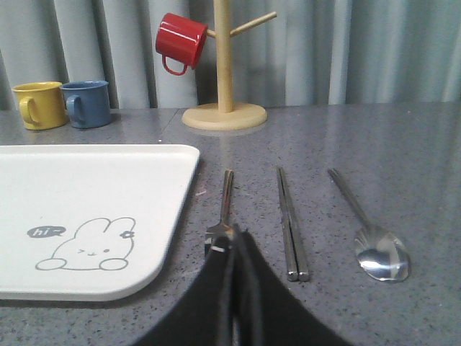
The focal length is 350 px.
| remaining fingertip advance to the spoon located at column 376, row 252 | 13.0 cm |
| fingertip plane to the fork located at column 225, row 195 | 22.6 cm |
| lateral move to align with the spoon located at column 376, row 252 | right: 10.7 cm |
